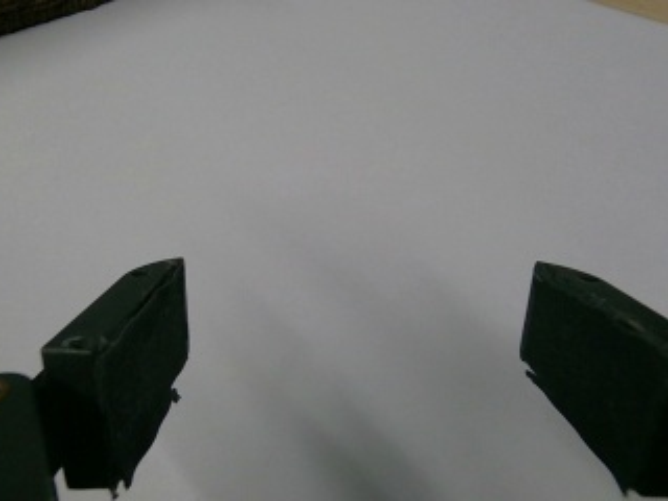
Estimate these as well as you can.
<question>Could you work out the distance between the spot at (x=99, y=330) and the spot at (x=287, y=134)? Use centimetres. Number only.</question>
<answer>18.9</answer>
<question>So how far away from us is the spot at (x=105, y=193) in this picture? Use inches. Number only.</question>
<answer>8.3</answer>
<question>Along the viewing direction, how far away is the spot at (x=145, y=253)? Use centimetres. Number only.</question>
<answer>19.0</answer>
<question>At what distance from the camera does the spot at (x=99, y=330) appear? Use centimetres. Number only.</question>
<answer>6.4</answer>
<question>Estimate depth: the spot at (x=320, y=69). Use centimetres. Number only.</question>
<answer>27.6</answer>
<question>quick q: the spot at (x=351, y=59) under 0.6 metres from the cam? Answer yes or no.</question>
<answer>Yes</answer>
